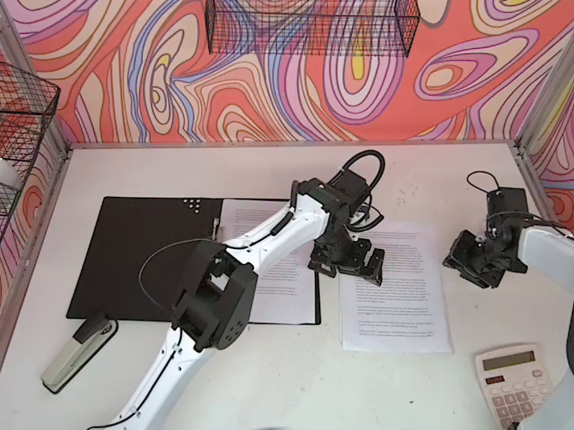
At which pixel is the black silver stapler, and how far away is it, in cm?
(72, 360), 84.6 cm
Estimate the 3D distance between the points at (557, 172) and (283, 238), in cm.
82.5
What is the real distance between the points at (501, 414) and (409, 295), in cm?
25.4
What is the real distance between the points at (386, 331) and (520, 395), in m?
0.241
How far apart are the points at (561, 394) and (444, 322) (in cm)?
33.0
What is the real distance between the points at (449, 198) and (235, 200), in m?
0.499
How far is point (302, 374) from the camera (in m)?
0.870
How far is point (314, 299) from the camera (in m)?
0.951
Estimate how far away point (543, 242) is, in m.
0.655
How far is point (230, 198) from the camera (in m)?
1.129
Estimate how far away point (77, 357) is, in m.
0.864
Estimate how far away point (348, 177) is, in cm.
84.6
